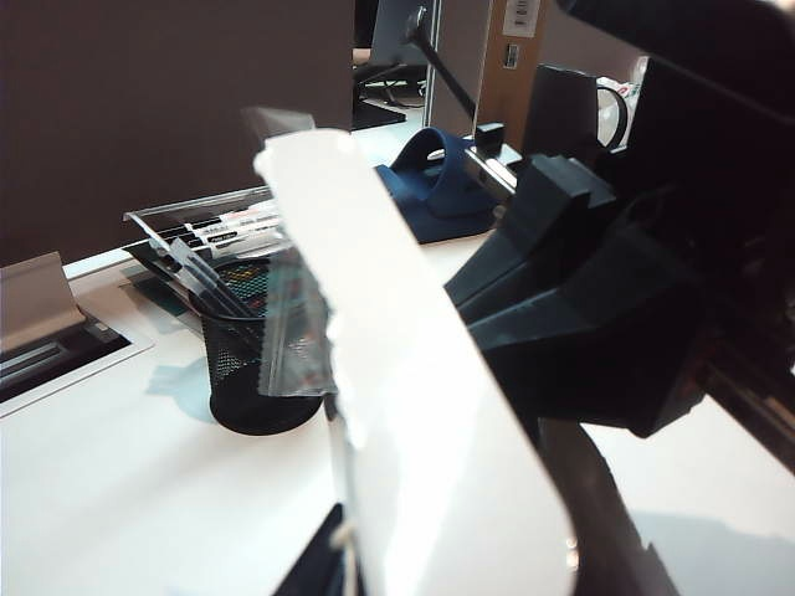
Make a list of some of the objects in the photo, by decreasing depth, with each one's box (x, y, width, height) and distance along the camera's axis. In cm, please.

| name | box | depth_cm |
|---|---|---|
| computer monitor | [352, 0, 83, 130] | 124.9 |
| black mug | [522, 65, 107, 98] | 82.3 |
| clear plastic wrapper | [124, 186, 167, 75] | 53.4 |
| black mesh pen holder | [191, 260, 131, 176] | 37.5 |

